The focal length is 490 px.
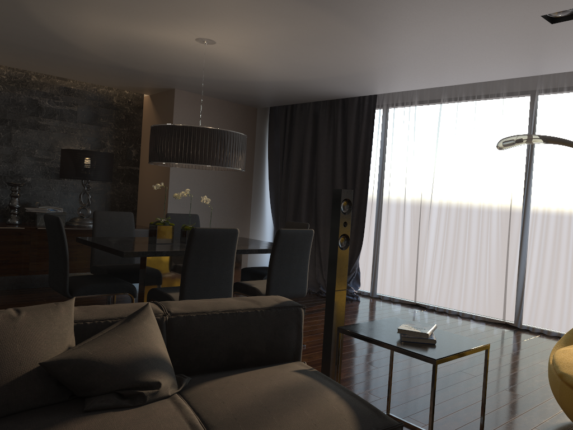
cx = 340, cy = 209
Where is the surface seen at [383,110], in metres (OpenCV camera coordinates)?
(0.55, -1.28, 6.29)

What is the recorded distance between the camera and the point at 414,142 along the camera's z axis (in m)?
5.97

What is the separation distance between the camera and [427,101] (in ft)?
19.4

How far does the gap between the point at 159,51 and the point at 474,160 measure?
135 inches

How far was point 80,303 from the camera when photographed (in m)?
4.99

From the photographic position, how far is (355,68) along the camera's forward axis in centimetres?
476

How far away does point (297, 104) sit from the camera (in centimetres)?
701

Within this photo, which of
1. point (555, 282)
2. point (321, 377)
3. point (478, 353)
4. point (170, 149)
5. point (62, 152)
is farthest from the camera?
point (62, 152)

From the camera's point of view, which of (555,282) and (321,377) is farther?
(555,282)

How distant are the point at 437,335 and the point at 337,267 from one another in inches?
26.7

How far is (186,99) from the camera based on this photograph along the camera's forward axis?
252 inches

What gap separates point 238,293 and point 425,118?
10.5 ft

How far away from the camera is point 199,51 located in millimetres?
4548

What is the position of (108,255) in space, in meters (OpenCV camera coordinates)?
(-2.17, 0.42, 4.61)

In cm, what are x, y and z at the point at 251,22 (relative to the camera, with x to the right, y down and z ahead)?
(-67, -141, 371)

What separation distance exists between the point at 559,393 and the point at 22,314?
100 inches

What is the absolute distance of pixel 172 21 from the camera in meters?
3.80

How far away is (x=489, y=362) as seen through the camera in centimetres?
392

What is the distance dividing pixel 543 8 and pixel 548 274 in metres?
2.79

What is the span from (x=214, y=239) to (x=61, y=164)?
3748 mm

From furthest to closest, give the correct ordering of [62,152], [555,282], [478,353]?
[62,152], [555,282], [478,353]

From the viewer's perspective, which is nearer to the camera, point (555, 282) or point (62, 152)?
point (555, 282)

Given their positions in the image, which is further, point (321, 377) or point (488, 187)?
point (488, 187)
